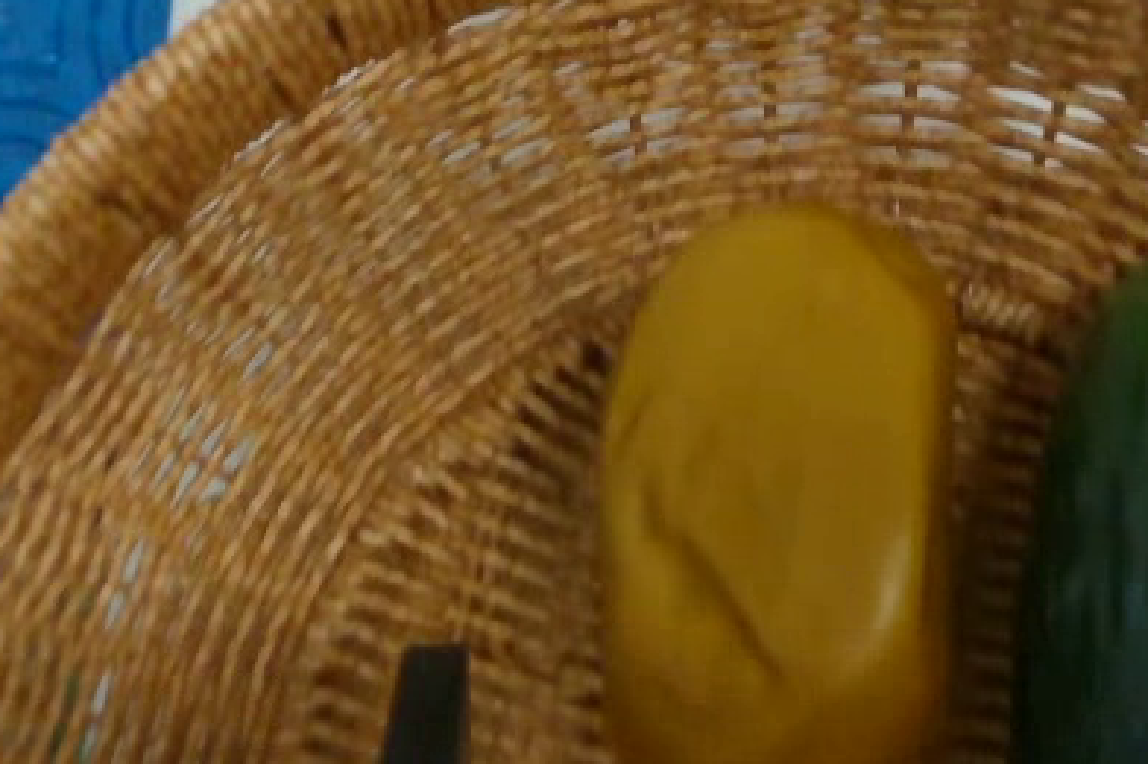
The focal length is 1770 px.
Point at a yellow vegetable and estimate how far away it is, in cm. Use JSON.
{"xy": [777, 417], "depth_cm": 24.1}
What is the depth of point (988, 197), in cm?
28.7
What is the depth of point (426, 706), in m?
0.16
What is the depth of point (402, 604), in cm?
30.0
